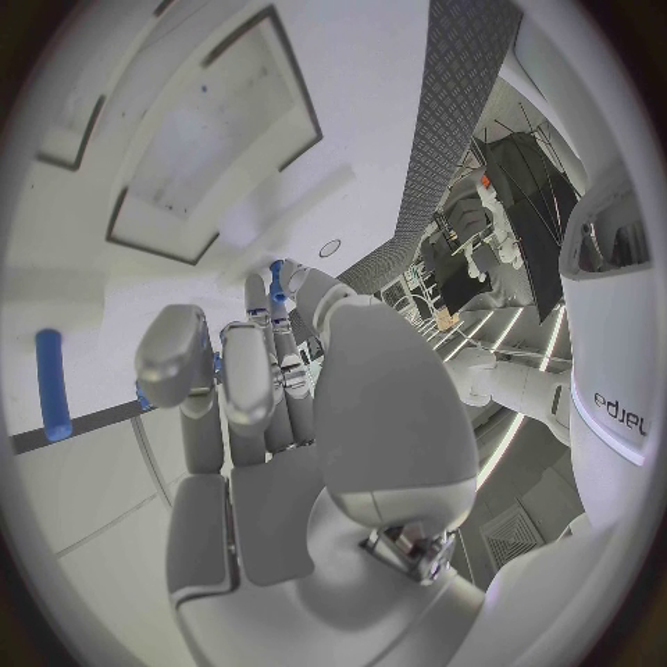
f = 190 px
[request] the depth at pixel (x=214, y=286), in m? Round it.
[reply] 0.11
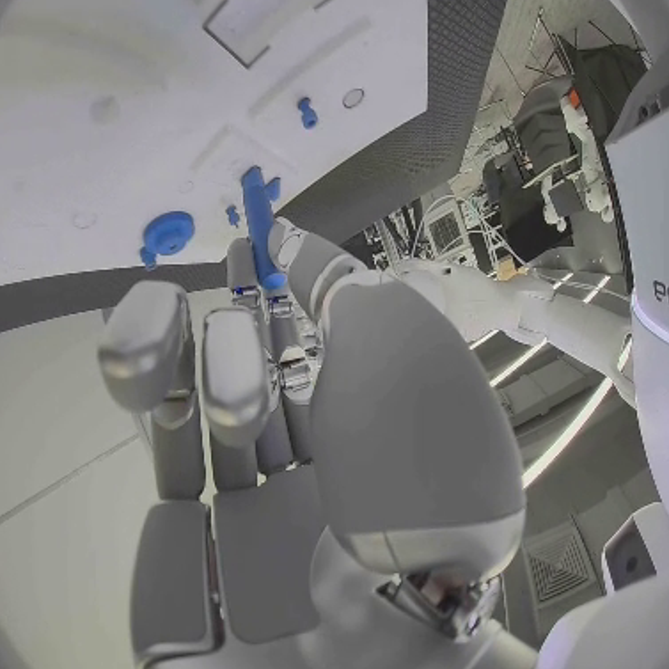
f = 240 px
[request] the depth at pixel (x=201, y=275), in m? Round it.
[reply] 0.40
